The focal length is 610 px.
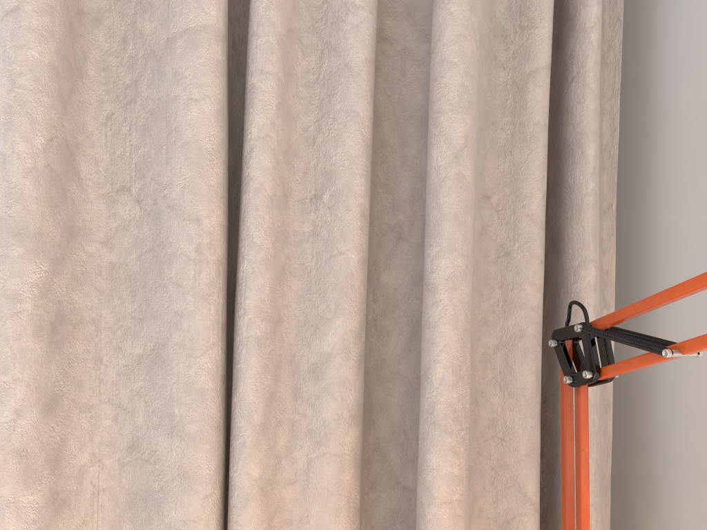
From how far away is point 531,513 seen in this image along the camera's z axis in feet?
2.11

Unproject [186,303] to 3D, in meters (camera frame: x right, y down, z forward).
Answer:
(-0.15, 0.04, 0.56)

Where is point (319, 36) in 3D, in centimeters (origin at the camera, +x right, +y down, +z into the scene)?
(-4, -23, 63)

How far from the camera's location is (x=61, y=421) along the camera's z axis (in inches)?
21.6

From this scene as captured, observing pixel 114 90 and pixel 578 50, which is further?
pixel 578 50

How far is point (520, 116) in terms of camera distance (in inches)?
26.0

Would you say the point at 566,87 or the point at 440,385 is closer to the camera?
the point at 440,385

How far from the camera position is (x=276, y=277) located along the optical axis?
0.60m

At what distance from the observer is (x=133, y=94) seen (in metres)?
0.58

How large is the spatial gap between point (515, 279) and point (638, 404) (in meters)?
0.22

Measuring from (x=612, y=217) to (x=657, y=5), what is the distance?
0.83ft

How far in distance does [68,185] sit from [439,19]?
0.38 m

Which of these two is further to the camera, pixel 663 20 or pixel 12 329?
pixel 663 20

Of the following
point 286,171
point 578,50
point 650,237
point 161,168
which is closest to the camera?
point 161,168

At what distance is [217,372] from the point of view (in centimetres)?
58

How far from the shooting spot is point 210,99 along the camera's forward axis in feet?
1.85

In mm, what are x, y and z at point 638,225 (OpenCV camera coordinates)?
(335, -44, 720)

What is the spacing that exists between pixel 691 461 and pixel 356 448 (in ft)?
1.14

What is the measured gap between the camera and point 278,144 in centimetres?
59

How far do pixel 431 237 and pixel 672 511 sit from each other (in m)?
0.40

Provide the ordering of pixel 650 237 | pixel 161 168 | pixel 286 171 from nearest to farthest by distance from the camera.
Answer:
pixel 161 168
pixel 286 171
pixel 650 237

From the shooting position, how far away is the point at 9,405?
507mm

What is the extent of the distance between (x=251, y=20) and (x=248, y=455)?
415 mm
